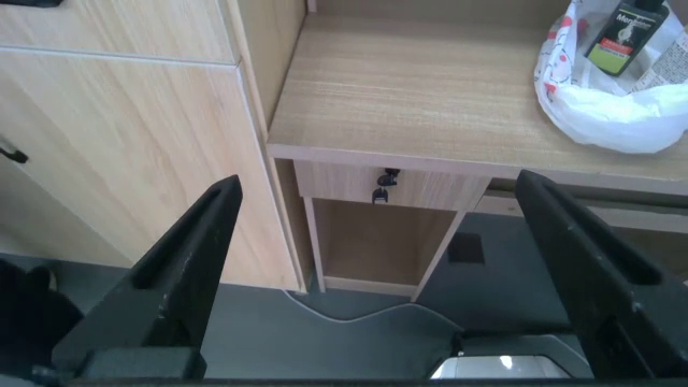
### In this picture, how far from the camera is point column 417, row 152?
46.5 centimeters

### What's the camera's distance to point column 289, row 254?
79.7 centimeters

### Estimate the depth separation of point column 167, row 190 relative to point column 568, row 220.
51.5 centimeters

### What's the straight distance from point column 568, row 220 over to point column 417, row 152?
37.1 centimeters

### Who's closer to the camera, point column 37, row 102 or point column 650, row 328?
point column 650, row 328

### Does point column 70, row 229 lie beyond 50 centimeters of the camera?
yep

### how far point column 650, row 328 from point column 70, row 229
104.3 centimeters

